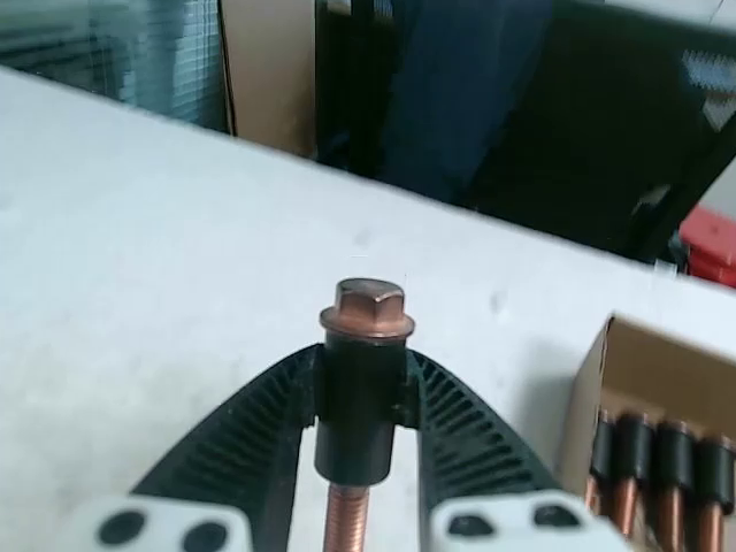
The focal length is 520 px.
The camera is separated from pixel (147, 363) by 0.273 metres.
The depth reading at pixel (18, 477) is 0.213 metres.
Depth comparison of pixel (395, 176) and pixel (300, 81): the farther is pixel (300, 81).
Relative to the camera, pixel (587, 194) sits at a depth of 0.609 metres.
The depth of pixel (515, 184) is 0.614 metres.
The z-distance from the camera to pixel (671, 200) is 0.584 metres.
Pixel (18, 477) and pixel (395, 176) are 0.406 metres apart.
